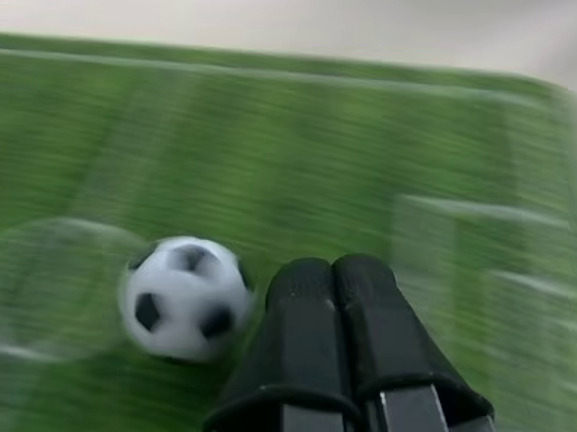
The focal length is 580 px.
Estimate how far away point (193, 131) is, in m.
0.155
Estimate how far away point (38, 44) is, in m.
0.188
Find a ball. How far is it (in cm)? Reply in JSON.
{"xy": [185, 300], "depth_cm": 9.9}
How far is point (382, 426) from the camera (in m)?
0.063
